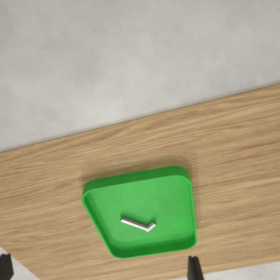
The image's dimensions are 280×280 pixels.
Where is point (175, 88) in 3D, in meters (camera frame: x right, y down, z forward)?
(0.034, -0.049, 0.240)

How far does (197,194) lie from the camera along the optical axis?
0.334m

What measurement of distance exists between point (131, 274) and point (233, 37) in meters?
0.432

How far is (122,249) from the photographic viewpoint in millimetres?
404

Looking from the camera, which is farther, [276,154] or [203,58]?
[276,154]

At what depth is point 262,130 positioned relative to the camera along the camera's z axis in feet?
0.895

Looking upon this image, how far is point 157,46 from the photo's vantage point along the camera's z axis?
215 millimetres

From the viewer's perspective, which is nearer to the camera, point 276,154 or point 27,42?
point 27,42

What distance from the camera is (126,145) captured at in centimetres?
27.7

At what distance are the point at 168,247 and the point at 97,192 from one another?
16.4 cm

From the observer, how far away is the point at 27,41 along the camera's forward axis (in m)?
0.208

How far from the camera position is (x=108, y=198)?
325 millimetres

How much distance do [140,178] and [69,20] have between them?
0.577 ft

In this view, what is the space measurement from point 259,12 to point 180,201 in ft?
0.763

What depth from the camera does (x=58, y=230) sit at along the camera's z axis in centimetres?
36.9

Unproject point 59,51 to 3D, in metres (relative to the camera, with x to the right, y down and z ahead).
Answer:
(-0.067, -0.074, 0.214)

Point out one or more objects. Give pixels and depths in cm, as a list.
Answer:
- tray (144, 210): 34.4 cm
- hex key (138, 224): 35.6 cm

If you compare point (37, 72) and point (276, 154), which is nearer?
point (37, 72)
